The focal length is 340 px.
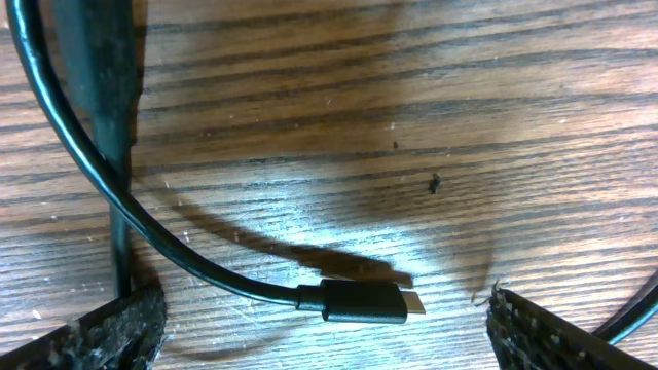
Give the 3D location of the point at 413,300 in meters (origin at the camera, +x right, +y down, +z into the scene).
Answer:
(0.025, 0.035, 0.100)

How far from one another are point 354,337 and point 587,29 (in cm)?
10.2

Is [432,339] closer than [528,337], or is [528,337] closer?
[528,337]

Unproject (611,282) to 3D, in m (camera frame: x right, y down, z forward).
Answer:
(0.087, 0.030, 0.103)

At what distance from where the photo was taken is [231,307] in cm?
9.9

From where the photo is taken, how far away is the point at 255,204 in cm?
8.4

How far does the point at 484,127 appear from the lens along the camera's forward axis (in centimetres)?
7.8

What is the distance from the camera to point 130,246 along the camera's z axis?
3.47 inches

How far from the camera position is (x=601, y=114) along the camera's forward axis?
0.078m

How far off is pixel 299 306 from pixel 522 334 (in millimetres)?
56

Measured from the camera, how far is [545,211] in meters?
0.090

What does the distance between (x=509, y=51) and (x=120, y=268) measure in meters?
0.110

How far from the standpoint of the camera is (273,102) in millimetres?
73

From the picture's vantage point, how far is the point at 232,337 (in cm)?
10.5

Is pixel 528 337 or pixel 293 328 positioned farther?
pixel 293 328

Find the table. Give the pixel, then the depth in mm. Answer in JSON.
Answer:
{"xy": [432, 122], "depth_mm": 77}

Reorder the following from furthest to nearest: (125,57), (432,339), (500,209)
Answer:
1. (432,339)
2. (500,209)
3. (125,57)

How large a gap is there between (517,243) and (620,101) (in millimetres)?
42

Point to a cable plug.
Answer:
[362, 302]
